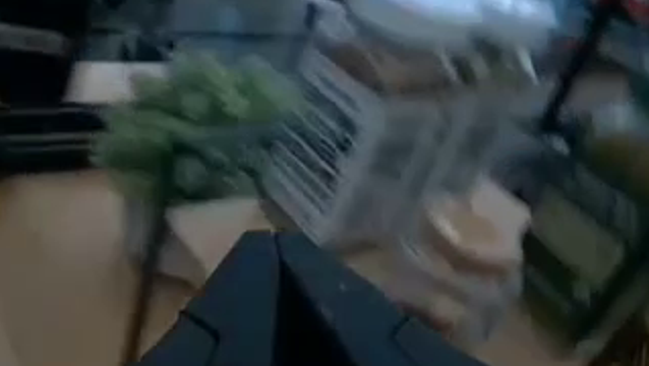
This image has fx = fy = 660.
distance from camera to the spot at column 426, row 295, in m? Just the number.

0.263

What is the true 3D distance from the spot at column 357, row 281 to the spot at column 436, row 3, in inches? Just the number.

6.2

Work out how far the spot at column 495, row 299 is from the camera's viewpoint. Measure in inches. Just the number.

10.9

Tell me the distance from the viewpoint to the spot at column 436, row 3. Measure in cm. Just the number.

22.2

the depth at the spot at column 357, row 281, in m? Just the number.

0.087

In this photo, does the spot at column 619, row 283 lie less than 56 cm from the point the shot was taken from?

yes

